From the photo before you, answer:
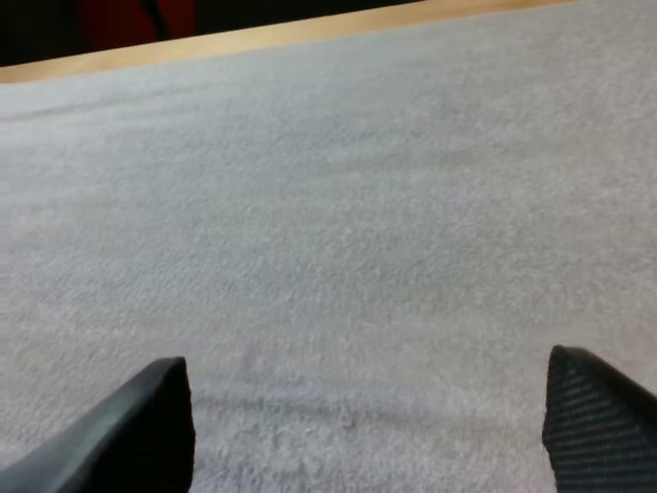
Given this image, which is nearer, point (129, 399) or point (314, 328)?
point (129, 399)

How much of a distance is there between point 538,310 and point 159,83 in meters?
0.546

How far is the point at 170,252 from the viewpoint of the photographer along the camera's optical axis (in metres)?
0.527

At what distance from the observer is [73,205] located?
0.620 m

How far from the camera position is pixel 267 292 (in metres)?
0.462

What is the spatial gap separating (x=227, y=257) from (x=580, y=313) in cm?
26.7

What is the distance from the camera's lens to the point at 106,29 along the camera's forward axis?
4.529 ft

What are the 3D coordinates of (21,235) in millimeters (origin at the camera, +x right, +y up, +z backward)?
(-305, 20, -610)

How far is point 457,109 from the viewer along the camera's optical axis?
0.547m

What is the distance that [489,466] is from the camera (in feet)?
1.079

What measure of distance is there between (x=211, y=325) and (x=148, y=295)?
0.245ft

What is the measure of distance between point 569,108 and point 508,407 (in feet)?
0.893

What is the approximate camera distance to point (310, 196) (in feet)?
1.720

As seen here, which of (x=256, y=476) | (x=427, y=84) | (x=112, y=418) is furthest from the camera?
(x=427, y=84)

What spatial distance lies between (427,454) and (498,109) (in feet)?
1.018

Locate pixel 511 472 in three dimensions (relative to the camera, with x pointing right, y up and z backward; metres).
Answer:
(0.090, -0.112, -0.324)

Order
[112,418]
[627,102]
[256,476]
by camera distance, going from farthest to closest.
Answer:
[627,102] → [256,476] → [112,418]

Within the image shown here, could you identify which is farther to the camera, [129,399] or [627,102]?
[627,102]

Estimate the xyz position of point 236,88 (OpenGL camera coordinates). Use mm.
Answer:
(-108, 182, -685)

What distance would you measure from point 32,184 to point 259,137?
26.0cm

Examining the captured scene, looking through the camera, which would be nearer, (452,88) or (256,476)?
(256,476)

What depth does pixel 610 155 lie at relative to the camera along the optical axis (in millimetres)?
457

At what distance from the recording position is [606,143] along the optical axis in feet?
1.533
